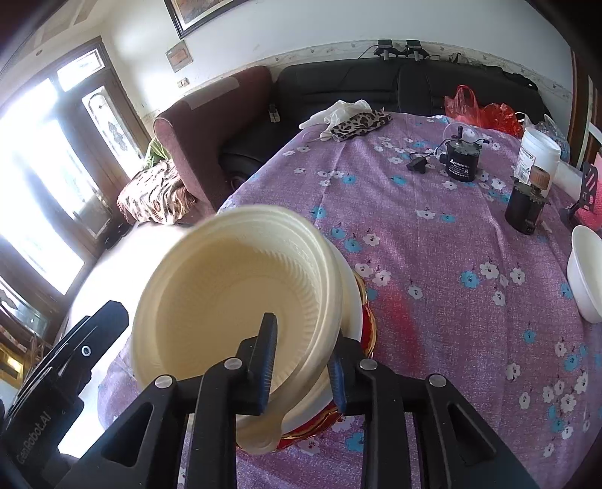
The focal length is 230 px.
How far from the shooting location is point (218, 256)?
6.59 inches

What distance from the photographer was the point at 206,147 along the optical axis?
1142mm

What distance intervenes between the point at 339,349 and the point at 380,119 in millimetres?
549

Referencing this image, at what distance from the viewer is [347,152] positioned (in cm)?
41.1

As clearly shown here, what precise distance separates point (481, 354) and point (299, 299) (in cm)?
18.5

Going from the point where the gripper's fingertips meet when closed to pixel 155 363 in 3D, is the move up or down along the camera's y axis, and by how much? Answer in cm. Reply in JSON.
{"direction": "down", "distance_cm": 3.2}

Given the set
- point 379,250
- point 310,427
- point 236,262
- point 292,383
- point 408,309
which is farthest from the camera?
point 379,250

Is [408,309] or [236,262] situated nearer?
[236,262]

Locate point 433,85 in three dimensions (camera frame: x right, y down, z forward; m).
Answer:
(0.741, -0.947, 0.818)

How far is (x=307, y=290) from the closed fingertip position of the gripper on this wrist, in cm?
2.6

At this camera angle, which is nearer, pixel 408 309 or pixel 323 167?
pixel 408 309

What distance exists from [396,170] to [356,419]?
0.360 metres

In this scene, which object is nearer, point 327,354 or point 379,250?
point 327,354

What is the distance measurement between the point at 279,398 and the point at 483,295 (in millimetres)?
231

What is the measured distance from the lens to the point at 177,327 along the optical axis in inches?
5.85

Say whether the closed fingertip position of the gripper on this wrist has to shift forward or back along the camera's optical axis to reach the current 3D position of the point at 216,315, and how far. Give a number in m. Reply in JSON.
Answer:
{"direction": "forward", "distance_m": 0.033}

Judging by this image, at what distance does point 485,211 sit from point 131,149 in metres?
3.410

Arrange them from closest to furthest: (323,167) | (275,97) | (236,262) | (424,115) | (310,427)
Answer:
1. (310,427)
2. (236,262)
3. (323,167)
4. (424,115)
5. (275,97)

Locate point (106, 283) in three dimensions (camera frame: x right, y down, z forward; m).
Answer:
(-1.852, 0.233, 1.673)

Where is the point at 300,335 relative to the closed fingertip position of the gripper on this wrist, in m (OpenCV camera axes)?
(0.001, 0.014, 0.019)

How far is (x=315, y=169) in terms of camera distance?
39.4 centimetres

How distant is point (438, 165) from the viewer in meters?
0.329

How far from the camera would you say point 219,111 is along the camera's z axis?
110.2cm

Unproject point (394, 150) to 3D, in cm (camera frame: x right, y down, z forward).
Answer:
(18.9, -21.2, 38.5)

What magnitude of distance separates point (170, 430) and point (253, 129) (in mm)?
1527

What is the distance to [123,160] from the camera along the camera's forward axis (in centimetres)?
213.7

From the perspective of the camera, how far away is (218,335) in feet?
0.509
